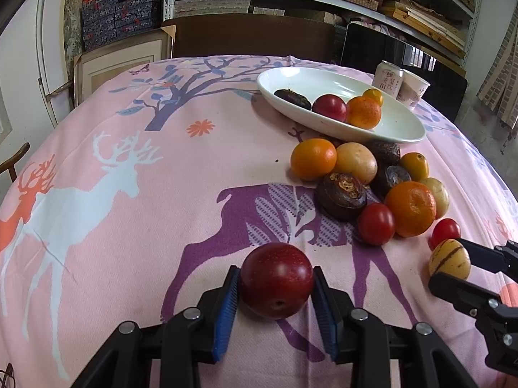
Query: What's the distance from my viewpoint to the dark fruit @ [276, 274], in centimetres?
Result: 9.6cm
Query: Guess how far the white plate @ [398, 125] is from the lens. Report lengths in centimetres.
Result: 29.6cm
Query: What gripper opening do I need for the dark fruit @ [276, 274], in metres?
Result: 0.036m
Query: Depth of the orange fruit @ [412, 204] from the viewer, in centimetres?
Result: 14.3cm
